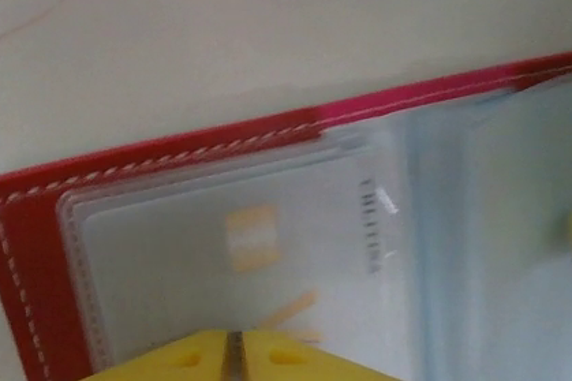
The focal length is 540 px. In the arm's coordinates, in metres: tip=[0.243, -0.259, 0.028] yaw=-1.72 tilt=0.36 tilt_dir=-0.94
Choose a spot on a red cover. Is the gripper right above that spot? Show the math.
Red cover: pixel (21, 239)
Where the gripper would land: (223, 332)
Offset right in the picture: about -0.035 m
Offset up in the picture: about 0.021 m
Picture right, in the arm's axes = (cos(yaw), sin(yaw)) = (cos(-1.72), sin(-1.72)) = (-0.149, -0.989)
Picture up, in the arm's axes = (-sin(yaw), cos(yaw)) = (0.989, -0.149)
Move = offset right * picture right + offset up * picture up = -0.035 * (-0.149, -0.989) + 0.021 * (0.989, -0.149) = (0.026, 0.031) m
New position = tip + move = (0.243, -0.259) + (0.026, 0.031) = (0.269, -0.228) m
Length of the move = sqrt(0.026^2 + 0.031^2) = 0.040 m
Lined up (within 0.02 m)? 0.040 >= 0.02, so no
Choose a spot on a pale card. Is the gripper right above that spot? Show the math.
Pale card: pixel (253, 265)
Where the gripper would land: (223, 332)
Offset right in the picture: about 0.005 m
Offset up in the picture: about 0.013 m
Picture right, in the arm's axes = (cos(yaw), sin(yaw)) = (cos(-1.72), sin(-1.72)) = (-0.149, -0.989)
Picture up, in the arm's axes = (-sin(yaw), cos(yaw)) = (0.989, -0.149)
Move = offset right * picture right + offset up * picture up = 0.005 * (-0.149, -0.989) + 0.013 * (0.989, -0.149) = (0.012, -0.007) m
New position = tip + move = (0.243, -0.259) + (0.012, -0.007) = (0.255, -0.266) m
Length of the move = sqrt(0.012^2 + (-0.007)^2) = 0.014 m
Lined up (within 0.02 m)? 0.014 < 0.02, so yes
